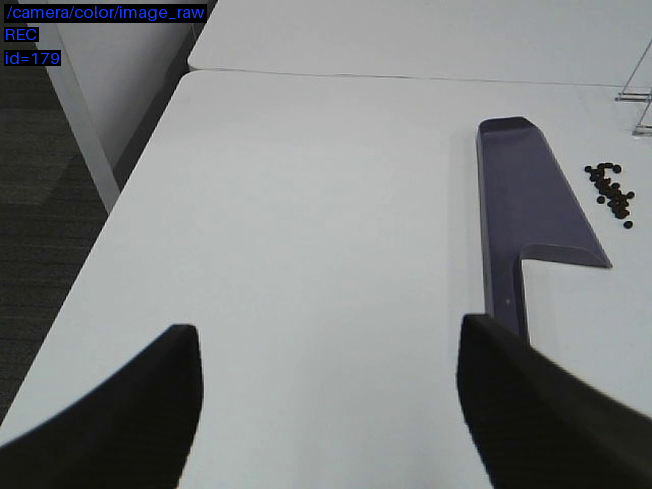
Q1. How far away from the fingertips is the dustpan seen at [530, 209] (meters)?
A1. 0.423

